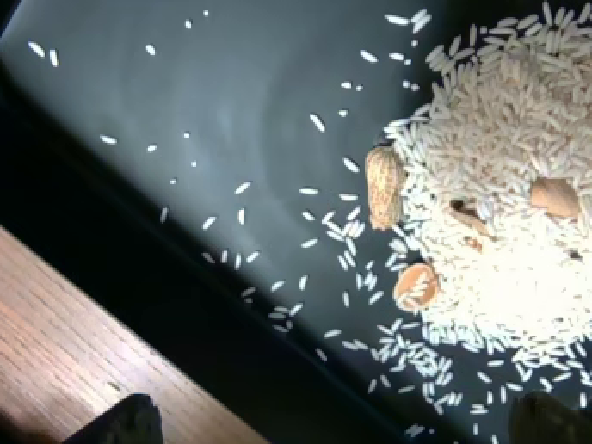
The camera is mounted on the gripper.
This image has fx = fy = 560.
What's the z-distance of the surface at (401, 248) from the camera? No need to be exact.
Answer: About 19 centimeters from the camera.
Between the surface at (401, 248) and the surface at (45, 86), how far is it? No need to be exact.
Answer: 14 centimeters or so.
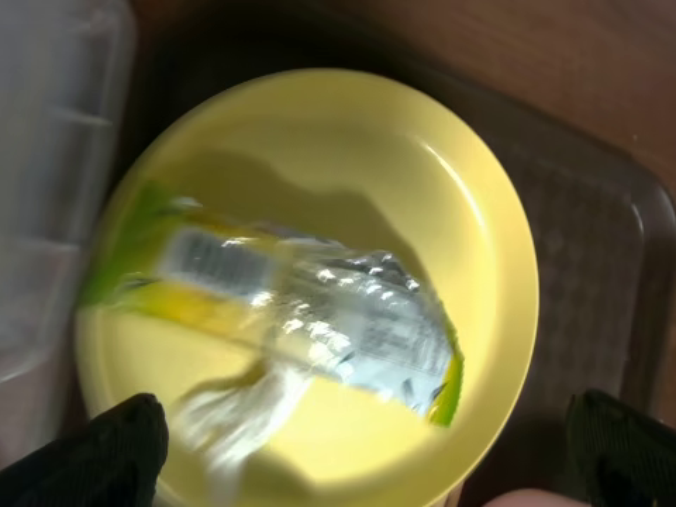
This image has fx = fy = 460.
What's the z-distance of the surface at (30, 147) from the camera? No need to be exact.
Answer: About 15 centimeters from the camera.
Between the surface at (359, 428) and the surface at (199, 371), how far is it? No need to be exact.
Answer: 7 centimeters or so.
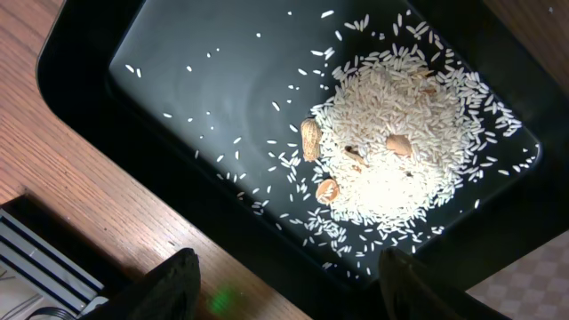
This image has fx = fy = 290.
What's the z-distance of the surface at (520, 289) from the camera? No need to be exact.
Answer: About 21 centimeters from the camera.
Between the surface at (179, 290) and the surface at (248, 180), how far is it? No need to be exact.
Answer: 12 centimeters or so.
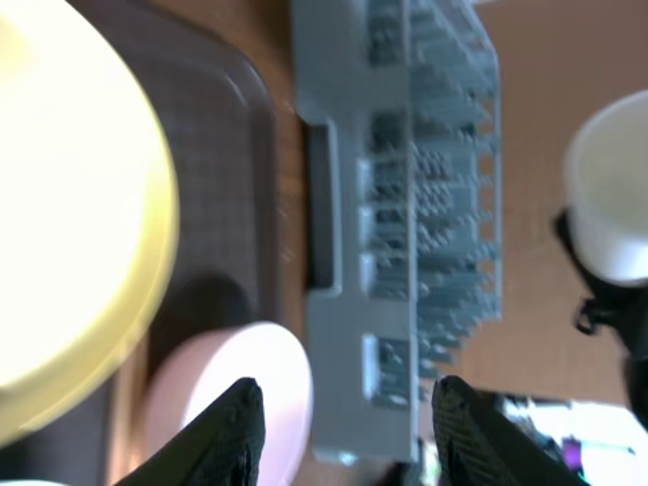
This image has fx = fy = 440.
What's the z-distance of the surface at (176, 354) from the camera? No need to be exact.
Answer: About 27 centimeters from the camera.
Between the surface at (212, 42) and the surface at (289, 35), how far is it? No need to be exact.
Answer: 11 centimeters or so.
